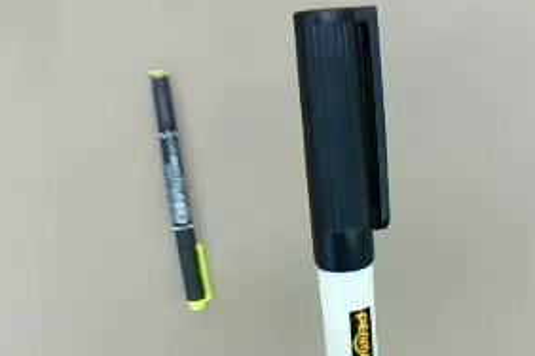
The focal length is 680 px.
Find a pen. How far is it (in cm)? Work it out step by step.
Position in the image: (194, 271)
Opposite edges: (156, 71), (202, 309)
Size in the image = √((202 - 156)² + (309 - 71)²) = 242 px
Actual size ≈ 13.8 cm
Depth = focal length × actual size / size in the image = 680 × 13.8 / 242 = 38.8 cm
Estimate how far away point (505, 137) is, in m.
0.355
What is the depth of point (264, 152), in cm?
37.0
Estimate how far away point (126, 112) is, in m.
0.372
